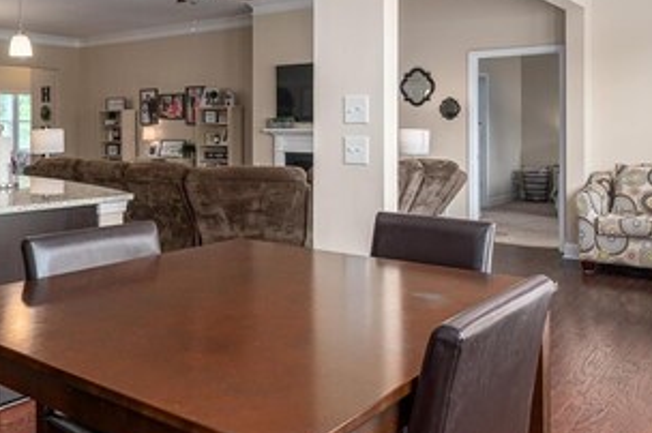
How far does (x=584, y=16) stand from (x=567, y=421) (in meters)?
4.35

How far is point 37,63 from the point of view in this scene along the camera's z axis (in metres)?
10.8

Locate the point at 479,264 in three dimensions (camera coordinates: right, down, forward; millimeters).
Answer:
(461, 136, 2014)

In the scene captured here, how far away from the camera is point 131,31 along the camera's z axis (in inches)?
411

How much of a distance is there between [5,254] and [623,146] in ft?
17.5

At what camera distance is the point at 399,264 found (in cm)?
196

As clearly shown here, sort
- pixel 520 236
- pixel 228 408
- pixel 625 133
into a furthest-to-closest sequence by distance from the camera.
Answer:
pixel 520 236 > pixel 625 133 > pixel 228 408

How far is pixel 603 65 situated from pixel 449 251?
4.86 m

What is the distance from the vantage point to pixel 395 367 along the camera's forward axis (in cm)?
113

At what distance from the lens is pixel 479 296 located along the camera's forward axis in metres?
1.62

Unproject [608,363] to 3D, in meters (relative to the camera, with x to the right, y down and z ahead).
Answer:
(1.47, 0.74, 3.57)

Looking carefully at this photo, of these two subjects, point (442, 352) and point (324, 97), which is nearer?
point (442, 352)

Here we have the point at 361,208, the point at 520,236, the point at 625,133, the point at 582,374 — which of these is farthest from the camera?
the point at 520,236

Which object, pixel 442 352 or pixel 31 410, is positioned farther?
pixel 31 410

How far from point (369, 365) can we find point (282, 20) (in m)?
7.90

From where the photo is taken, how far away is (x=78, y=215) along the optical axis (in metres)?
3.31

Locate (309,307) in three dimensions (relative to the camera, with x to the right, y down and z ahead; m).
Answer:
(-0.04, 0.20, 1.49)

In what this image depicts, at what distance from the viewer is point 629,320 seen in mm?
4330

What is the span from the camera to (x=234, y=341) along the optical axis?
1.24 meters

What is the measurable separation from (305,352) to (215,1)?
806 cm

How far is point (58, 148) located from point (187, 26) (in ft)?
18.7

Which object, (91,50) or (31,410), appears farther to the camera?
(91,50)

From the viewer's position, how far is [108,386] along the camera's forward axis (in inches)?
40.2
